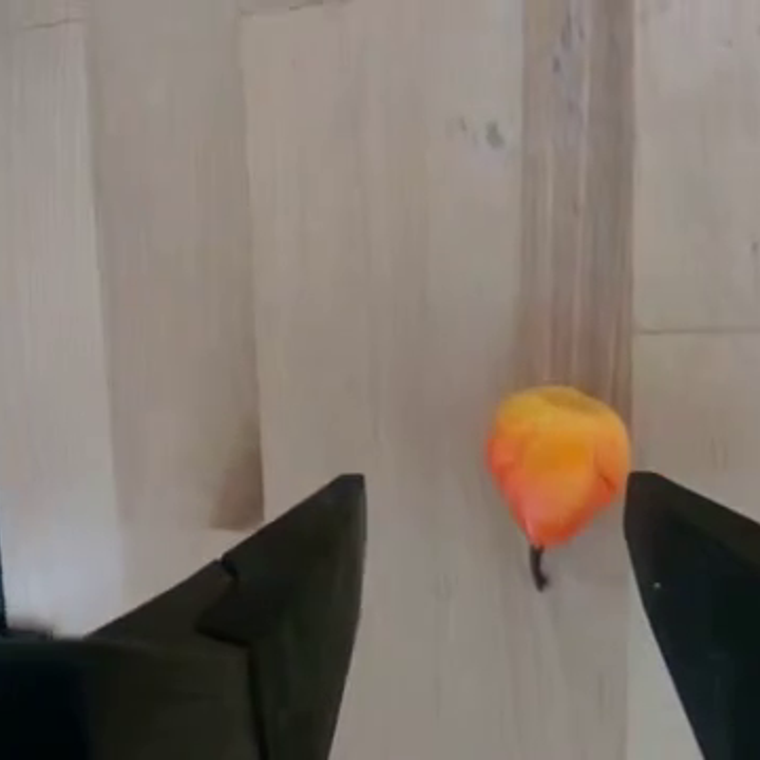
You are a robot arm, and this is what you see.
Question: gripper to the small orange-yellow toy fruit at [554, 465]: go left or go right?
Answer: right

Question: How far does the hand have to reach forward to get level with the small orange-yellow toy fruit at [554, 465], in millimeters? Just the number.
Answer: 31

